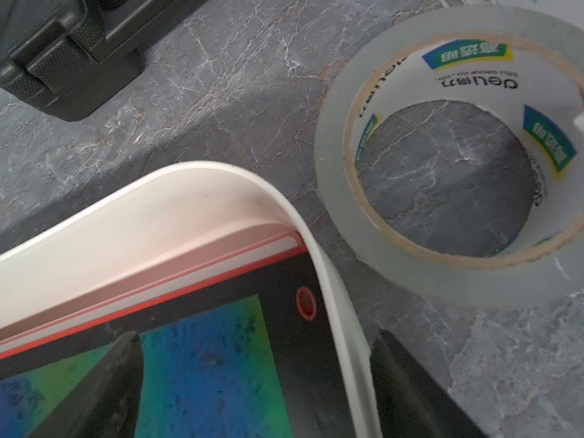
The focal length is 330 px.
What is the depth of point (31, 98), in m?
0.21
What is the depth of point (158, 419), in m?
0.15
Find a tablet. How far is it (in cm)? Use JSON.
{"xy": [243, 396], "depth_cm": 14.3}
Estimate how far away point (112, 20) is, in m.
0.20
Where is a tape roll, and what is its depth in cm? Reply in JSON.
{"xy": [506, 59], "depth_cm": 12.7}
